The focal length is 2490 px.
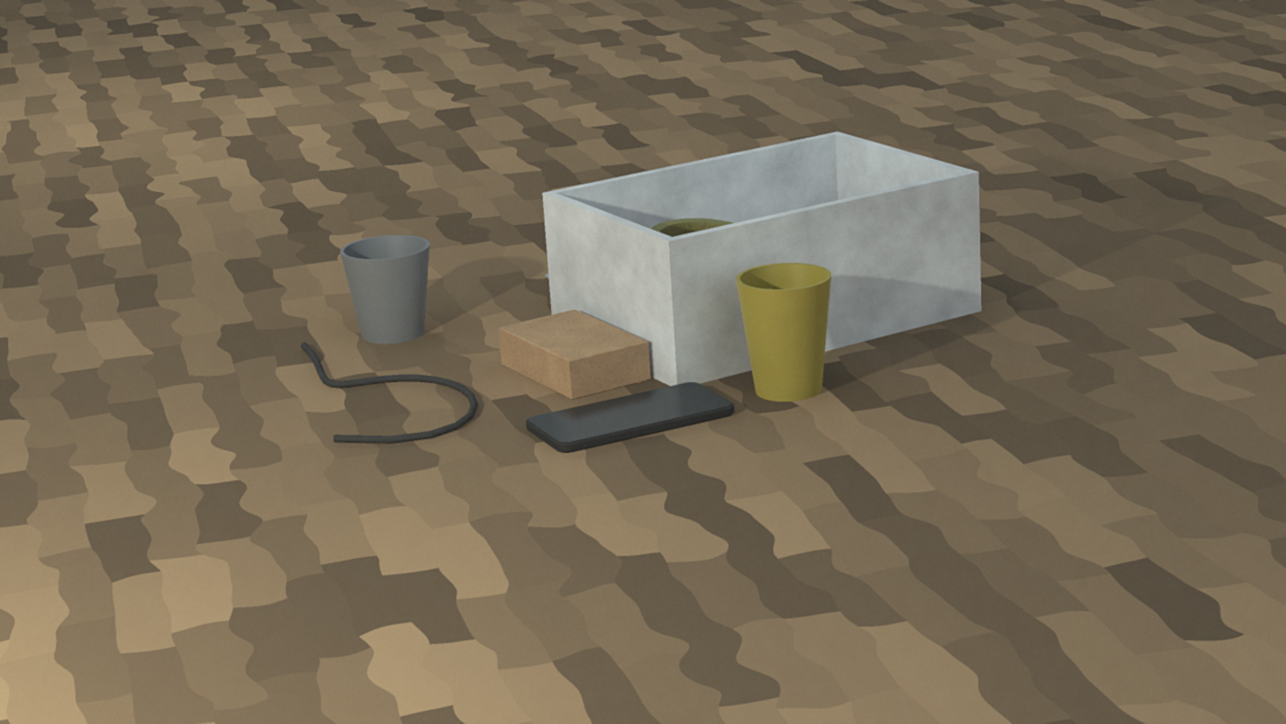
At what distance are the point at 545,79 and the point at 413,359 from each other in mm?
1086

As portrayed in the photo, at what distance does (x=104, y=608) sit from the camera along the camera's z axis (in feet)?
5.272

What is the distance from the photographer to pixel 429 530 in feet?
5.577

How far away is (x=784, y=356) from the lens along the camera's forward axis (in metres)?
1.888

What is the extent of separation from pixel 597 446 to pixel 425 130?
1092mm

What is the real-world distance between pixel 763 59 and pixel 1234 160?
775 mm

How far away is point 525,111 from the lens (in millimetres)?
2919

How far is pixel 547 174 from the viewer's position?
262.7cm

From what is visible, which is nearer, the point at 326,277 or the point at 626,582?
the point at 626,582

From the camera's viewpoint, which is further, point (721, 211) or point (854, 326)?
point (721, 211)

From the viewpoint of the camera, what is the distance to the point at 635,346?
6.419 ft

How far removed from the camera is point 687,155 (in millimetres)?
2666

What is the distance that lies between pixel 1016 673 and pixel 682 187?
79.1 centimetres

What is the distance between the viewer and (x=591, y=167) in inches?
104.02

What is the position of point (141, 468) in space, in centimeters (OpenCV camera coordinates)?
(-37.2, 7.9, 185.2)

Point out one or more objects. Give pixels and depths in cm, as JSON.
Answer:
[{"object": "box", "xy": [574, 354], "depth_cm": 194.1}, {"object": "phone", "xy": [629, 417], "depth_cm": 186.7}]

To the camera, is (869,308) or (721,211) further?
(721,211)

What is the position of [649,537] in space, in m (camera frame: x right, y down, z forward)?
(0.005, 0.117, 1.665)
